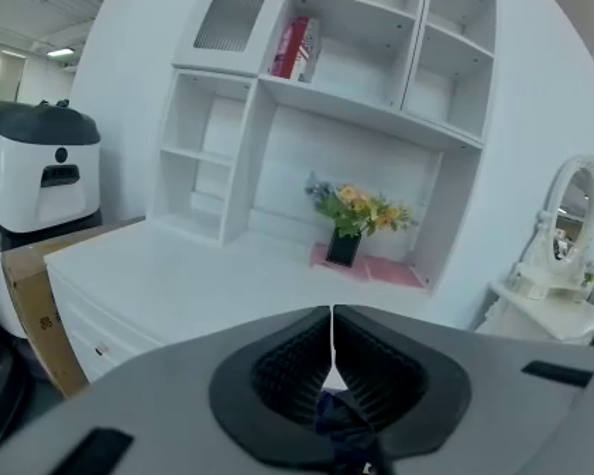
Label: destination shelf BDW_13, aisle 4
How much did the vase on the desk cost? I can't tell the vase's price from this photo.
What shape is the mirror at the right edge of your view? Oval.
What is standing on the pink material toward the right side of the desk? It's a dark vase holding a bunch of colorful flowers.
At what distance from the camera does the spot at pixel x=346, y=155 appear? Tell me briefly. Approximately 75.6cm.
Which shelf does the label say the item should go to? Shelf BDW_13.
